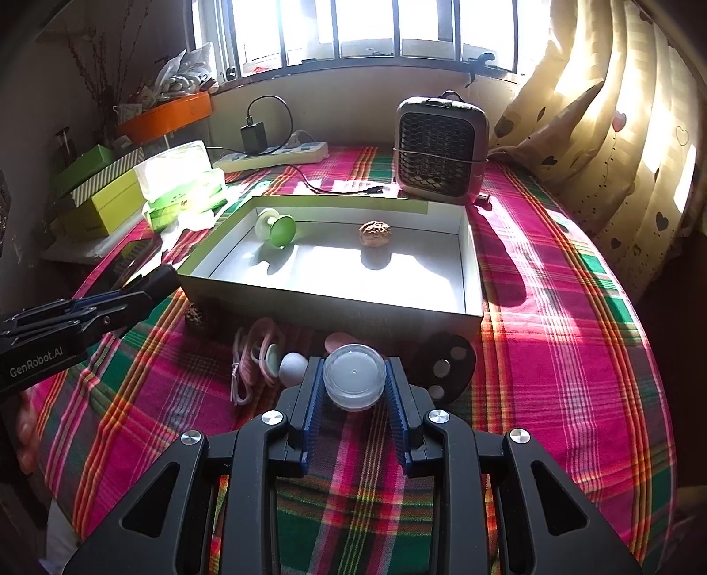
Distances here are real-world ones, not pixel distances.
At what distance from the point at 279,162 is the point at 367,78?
0.956 feet

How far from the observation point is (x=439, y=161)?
0.28m

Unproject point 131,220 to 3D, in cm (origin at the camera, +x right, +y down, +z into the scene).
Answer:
(-46.5, -16.2, 42.0)

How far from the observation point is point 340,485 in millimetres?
121

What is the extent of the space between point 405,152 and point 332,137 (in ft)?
1.24

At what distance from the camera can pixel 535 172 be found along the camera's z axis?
0.44m

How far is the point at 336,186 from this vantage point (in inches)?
14.83

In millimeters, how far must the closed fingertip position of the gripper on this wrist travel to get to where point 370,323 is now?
48

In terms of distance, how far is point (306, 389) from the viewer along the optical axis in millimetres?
93

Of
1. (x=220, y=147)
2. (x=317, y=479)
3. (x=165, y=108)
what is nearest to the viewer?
(x=317, y=479)

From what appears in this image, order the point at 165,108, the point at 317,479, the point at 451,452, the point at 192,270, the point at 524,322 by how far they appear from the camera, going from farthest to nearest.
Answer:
the point at 165,108 > the point at 192,270 > the point at 524,322 > the point at 317,479 > the point at 451,452

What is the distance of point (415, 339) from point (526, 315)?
10.5 cm

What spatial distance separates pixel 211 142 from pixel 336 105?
39.4 centimetres

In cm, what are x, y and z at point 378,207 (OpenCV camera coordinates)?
(2.8, -9.2, 27.0)

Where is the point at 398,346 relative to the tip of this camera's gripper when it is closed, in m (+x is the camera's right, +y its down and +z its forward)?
(0.030, -0.003, 0.047)

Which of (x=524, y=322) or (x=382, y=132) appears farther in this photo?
(x=382, y=132)

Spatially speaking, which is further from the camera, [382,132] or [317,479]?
[382,132]

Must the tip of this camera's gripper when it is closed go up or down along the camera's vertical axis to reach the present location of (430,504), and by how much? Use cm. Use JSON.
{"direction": "down", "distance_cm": 7.3}

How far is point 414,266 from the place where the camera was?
0.24 meters

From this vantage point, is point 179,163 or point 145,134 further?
point 145,134

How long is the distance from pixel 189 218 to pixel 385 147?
0.43 meters

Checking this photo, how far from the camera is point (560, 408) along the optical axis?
0.13 metres

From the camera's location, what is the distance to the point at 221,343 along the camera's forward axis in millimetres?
193

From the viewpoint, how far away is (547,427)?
12.6 cm

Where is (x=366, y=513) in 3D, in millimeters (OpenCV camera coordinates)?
(8, 112, 109)

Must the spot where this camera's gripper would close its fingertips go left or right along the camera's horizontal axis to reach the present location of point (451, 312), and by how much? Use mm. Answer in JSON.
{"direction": "right", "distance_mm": 58}

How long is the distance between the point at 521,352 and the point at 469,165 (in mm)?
215
